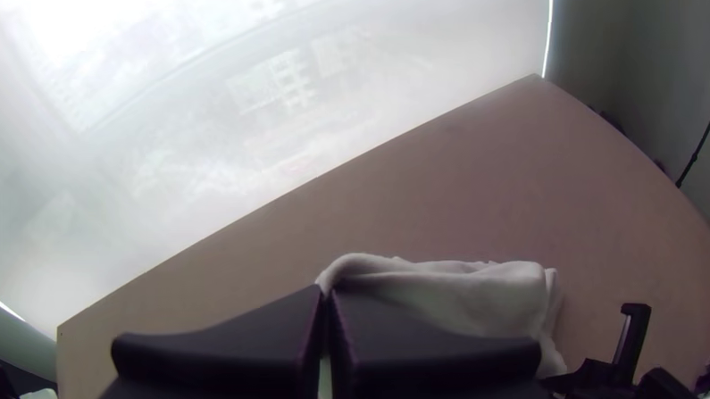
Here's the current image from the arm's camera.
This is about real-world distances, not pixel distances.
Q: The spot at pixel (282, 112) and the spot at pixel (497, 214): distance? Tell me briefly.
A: The distance is about 423 mm.
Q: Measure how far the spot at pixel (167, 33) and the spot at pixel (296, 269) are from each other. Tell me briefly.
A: The distance is about 422 mm.
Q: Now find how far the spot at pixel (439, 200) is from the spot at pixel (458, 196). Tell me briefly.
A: The distance is about 28 mm.
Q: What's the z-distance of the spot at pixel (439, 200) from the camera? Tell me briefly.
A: It's 426 mm away.
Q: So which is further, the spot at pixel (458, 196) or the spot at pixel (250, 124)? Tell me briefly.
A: Farther: the spot at pixel (250, 124)
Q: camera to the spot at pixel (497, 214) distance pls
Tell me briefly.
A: Roughly 393 mm.
